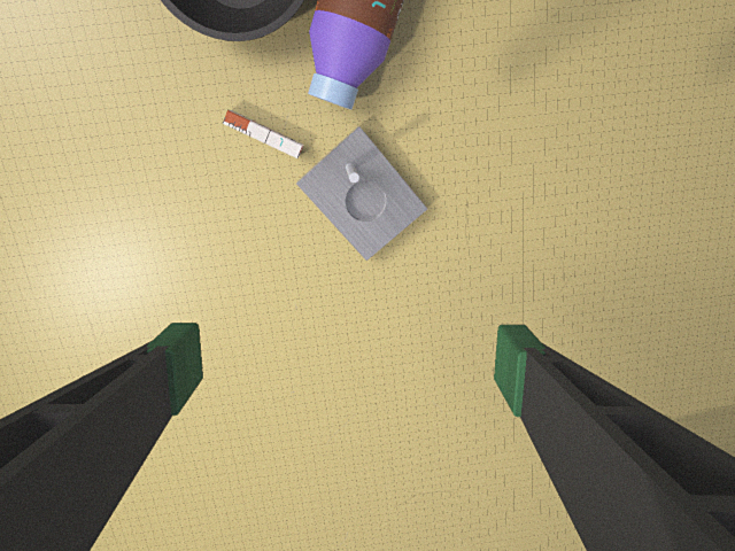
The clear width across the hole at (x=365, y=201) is 29 mm.
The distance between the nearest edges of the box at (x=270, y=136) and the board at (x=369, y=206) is 12 mm.
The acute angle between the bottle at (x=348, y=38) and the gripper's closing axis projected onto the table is 71°.
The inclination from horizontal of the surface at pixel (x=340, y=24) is 17°.
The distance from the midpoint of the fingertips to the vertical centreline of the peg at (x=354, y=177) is 39 mm.
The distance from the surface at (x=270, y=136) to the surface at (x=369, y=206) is 84 mm.
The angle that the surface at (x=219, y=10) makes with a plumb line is 46°.
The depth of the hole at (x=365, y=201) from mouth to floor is 8 mm.
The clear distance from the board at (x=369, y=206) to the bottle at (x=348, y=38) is 13 mm.
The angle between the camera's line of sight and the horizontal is 71°.
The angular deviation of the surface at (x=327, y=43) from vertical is 49°.
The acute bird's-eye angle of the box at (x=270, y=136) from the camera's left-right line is 26°.
